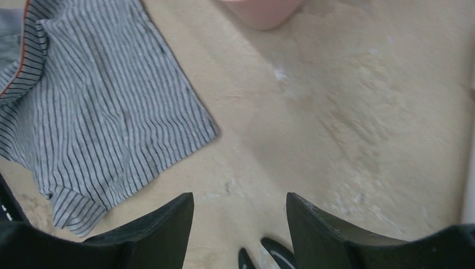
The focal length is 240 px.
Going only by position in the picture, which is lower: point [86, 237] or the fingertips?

point [86, 237]

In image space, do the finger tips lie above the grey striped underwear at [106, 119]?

no

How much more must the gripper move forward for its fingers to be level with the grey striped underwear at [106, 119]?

121 millimetres

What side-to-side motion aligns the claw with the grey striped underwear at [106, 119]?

left by 140 millimetres

